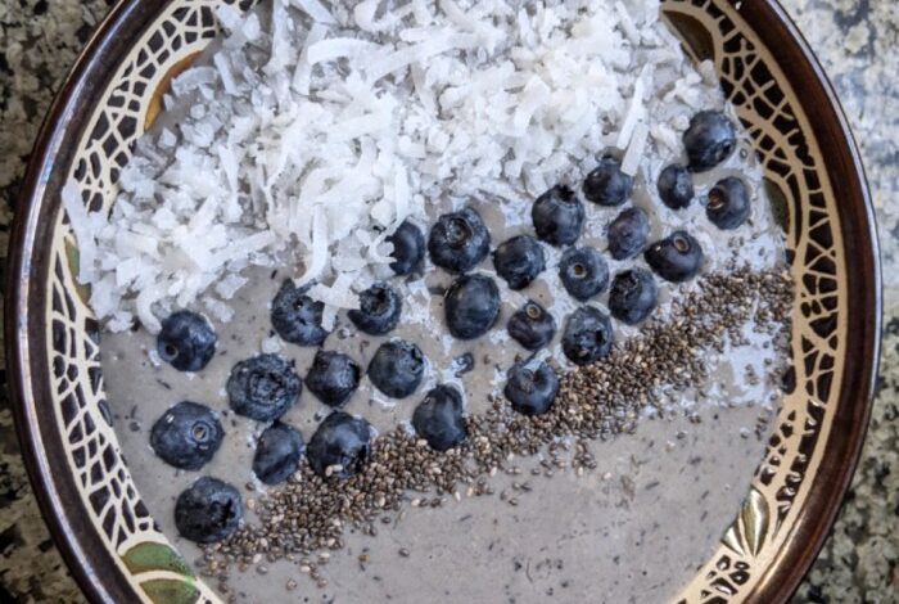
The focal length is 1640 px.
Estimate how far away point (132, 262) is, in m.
0.337
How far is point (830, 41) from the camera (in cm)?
38.4
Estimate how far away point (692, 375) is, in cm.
36.3
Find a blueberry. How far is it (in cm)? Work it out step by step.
Pixel: (186, 436)
Edge pixels: (153, 449), (220, 423)
Span in pixels = √((220 − 153)² + (449 − 423)²) = 72 px
True span ≈ 1.5 cm
Depth = focal length × true span ÷ span in pixels = 1640 × 1.5 ÷ 72 = 34.2 cm
